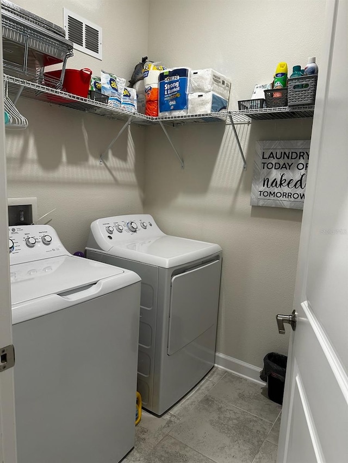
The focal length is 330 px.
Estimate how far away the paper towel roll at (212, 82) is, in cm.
203.7
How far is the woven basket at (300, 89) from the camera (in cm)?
164.6
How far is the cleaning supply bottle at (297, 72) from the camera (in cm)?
171.0
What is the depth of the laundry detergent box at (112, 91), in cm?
202.5
